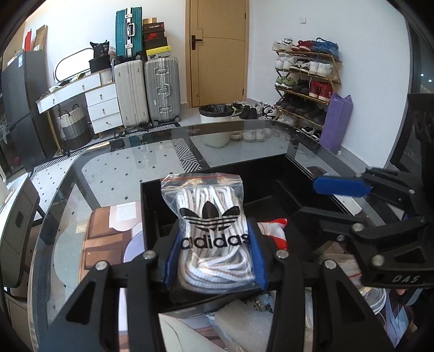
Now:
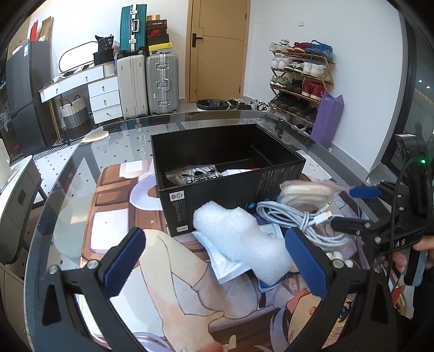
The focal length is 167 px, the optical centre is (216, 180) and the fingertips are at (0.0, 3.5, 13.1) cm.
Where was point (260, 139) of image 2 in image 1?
[289, 176]
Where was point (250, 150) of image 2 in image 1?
[275, 186]
